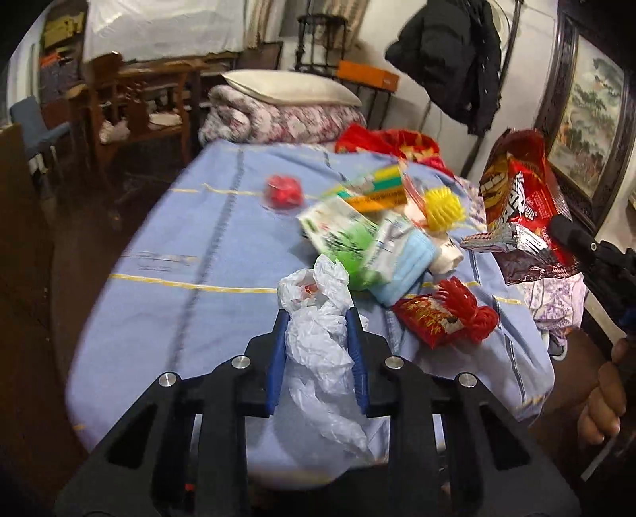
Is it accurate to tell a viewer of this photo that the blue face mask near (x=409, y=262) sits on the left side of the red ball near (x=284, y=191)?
no
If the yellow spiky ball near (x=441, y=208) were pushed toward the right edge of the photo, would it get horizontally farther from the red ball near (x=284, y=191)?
yes
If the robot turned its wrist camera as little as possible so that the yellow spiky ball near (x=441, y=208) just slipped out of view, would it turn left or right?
left
